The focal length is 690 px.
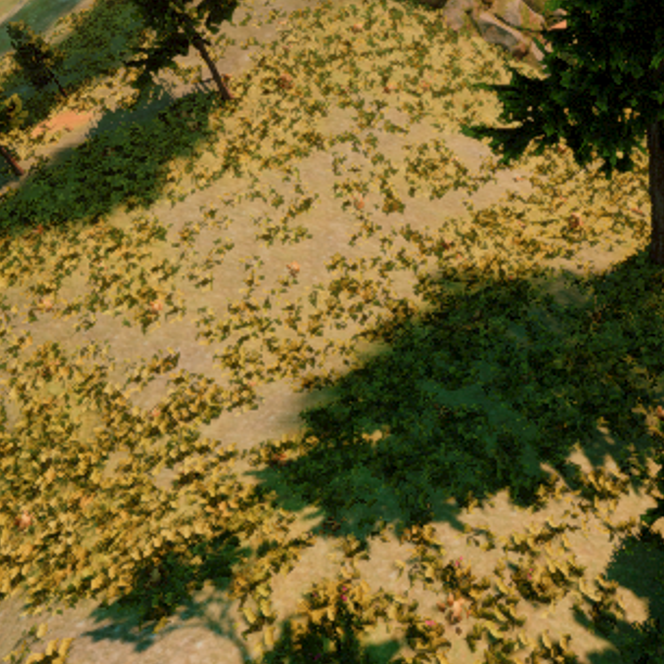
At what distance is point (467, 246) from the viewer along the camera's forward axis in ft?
79.5

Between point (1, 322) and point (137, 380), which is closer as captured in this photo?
point (137, 380)

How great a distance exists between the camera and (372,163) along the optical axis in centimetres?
2549

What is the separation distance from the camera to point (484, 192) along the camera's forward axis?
2619cm

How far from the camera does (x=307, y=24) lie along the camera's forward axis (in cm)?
2831

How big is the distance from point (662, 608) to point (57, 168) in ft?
74.3

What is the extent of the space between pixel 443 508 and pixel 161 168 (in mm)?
15947

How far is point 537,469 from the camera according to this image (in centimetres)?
1574

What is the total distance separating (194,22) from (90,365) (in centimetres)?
1166

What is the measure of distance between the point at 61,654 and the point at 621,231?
64.4 feet

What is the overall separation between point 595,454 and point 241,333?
10338 mm

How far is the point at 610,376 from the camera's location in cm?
1782

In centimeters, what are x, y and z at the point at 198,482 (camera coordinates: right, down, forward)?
(-292, 319, 1685)

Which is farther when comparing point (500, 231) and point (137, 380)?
point (500, 231)

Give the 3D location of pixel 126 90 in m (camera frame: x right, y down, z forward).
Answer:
(-8.52, -10.26, 28.48)

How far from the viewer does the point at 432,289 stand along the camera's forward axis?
2257 centimetres

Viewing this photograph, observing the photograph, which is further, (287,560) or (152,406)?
(152,406)

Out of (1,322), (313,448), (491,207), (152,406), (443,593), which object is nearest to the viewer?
(443,593)

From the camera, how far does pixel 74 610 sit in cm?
1485

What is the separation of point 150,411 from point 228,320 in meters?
3.44

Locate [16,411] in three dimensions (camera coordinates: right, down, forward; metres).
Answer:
(-8.56, 1.92, 20.58)

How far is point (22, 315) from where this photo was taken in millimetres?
21939

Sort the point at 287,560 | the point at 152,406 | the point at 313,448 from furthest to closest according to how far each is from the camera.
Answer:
1. the point at 152,406
2. the point at 313,448
3. the point at 287,560
